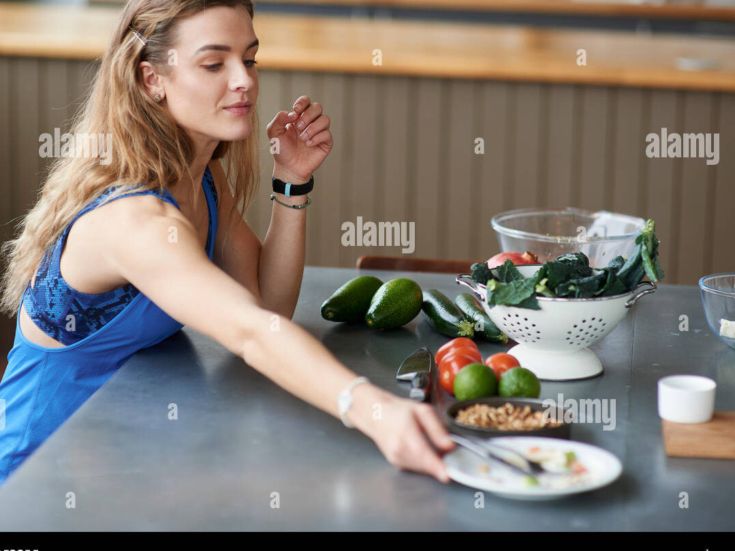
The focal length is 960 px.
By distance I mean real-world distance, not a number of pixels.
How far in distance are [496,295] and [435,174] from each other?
1.87 m

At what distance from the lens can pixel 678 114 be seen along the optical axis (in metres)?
3.07

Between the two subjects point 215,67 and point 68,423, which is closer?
point 68,423

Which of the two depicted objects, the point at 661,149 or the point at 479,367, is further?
the point at 661,149

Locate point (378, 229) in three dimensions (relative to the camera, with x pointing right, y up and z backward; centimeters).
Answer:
(4, 15, -326)

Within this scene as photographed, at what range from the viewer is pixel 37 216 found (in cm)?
161

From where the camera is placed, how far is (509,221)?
6.24 ft

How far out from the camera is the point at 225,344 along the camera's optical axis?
130 cm

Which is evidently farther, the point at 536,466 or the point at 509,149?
the point at 509,149

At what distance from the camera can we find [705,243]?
314 centimetres

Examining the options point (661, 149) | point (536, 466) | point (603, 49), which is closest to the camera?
point (536, 466)

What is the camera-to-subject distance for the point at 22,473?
1.10 m

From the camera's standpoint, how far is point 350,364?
152 centimetres

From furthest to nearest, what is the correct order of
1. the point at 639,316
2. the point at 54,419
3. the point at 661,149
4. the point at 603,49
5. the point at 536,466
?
1. the point at 603,49
2. the point at 661,149
3. the point at 639,316
4. the point at 54,419
5. the point at 536,466

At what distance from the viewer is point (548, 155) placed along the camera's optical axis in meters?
3.15

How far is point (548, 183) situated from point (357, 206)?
2.11 ft

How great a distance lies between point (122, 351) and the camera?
156 cm

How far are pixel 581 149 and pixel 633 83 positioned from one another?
0.26 m

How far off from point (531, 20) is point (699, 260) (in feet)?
8.74

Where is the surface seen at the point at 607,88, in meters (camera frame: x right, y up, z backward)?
(0.77, 0.60, -3.08)

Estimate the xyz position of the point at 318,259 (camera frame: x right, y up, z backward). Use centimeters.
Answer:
(-17, 5, -330)

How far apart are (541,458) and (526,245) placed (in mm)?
726

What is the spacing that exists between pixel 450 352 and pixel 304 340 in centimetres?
26
